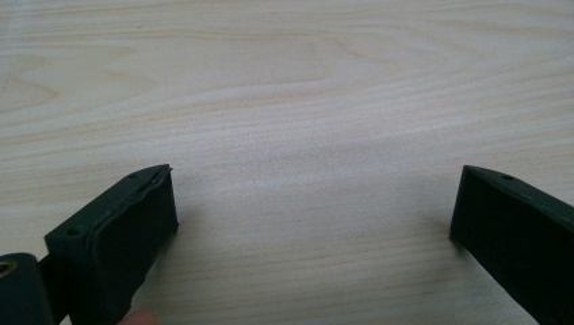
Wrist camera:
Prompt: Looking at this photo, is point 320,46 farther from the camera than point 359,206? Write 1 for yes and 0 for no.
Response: 1

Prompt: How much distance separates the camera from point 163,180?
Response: 79mm

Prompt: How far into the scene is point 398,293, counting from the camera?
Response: 91mm

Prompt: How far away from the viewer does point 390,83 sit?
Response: 126mm

